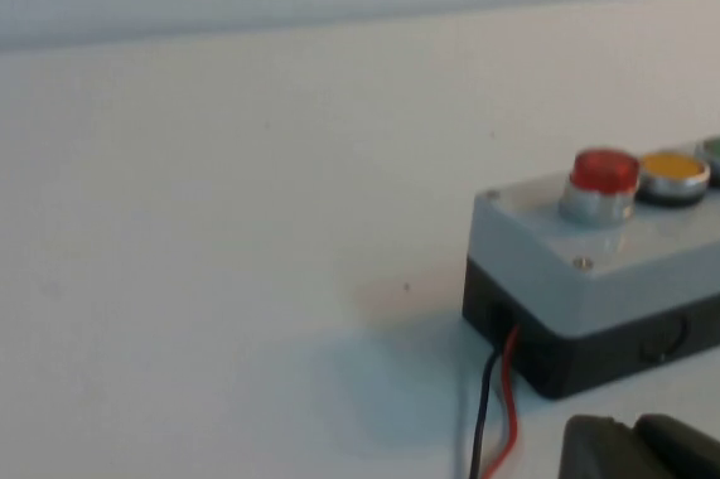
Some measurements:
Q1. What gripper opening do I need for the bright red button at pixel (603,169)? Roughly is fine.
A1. 24 mm

